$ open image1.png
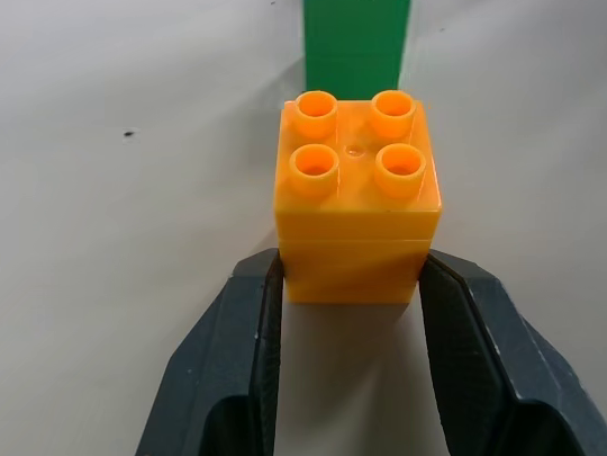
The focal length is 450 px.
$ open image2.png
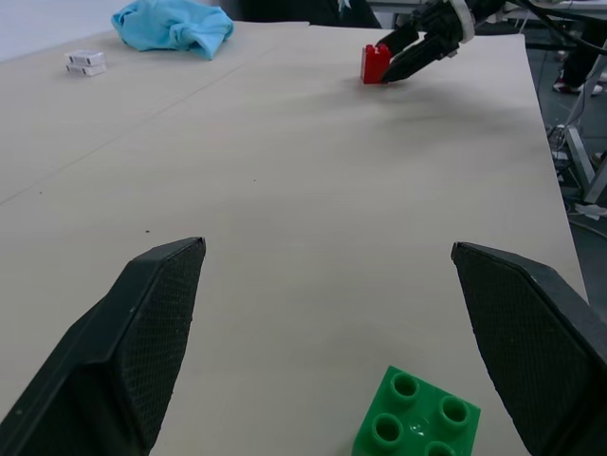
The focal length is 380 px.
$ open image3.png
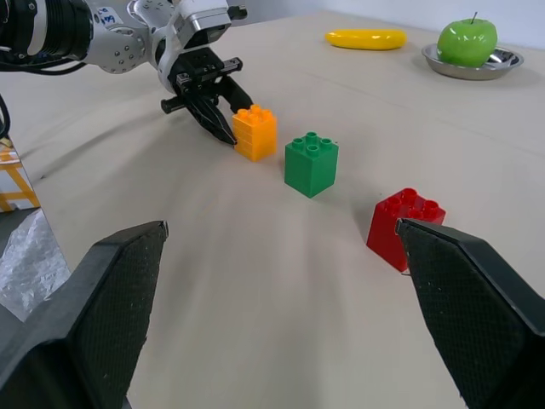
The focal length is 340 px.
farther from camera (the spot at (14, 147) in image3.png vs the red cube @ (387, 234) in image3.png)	the spot at (14, 147) in image3.png
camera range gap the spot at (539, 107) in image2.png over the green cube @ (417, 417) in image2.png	28.6 centimetres
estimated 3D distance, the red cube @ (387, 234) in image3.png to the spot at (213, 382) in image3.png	13.6 centimetres
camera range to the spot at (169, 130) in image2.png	39.5 centimetres
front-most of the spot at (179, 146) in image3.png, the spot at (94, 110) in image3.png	the spot at (179, 146) in image3.png
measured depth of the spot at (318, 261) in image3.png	23.2 centimetres
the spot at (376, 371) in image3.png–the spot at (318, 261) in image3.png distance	8.0 centimetres
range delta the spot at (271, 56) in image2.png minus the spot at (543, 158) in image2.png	29.0 centimetres
